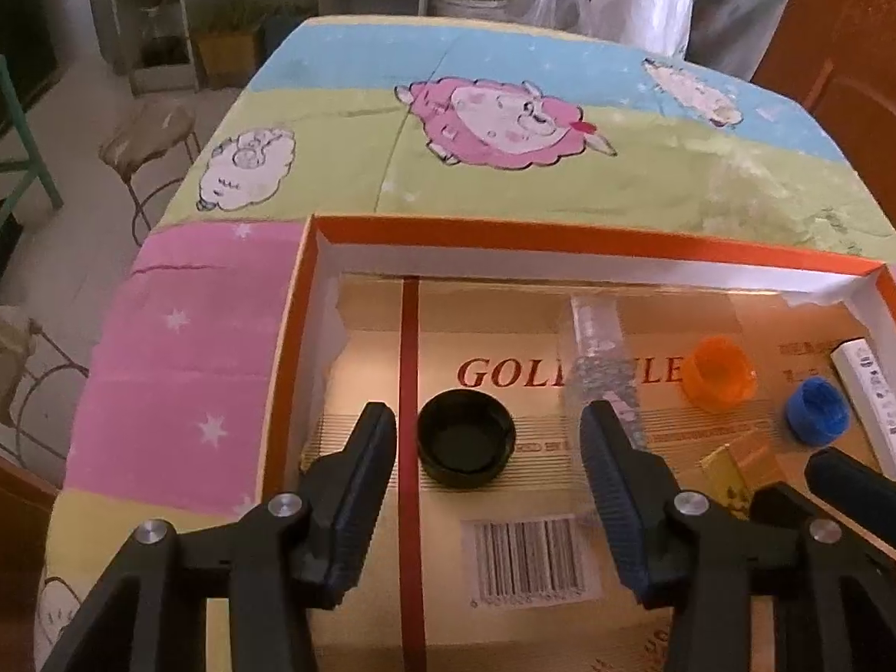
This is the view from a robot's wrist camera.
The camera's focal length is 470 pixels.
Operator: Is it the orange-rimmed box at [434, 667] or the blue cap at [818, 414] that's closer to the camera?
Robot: the orange-rimmed box
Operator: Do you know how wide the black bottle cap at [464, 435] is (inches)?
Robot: 1.2 inches
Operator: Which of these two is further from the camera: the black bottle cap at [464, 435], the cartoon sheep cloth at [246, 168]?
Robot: the cartoon sheep cloth
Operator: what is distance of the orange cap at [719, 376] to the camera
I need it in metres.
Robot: 0.170 metres
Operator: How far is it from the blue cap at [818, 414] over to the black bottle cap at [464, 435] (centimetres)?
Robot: 14.6 centimetres
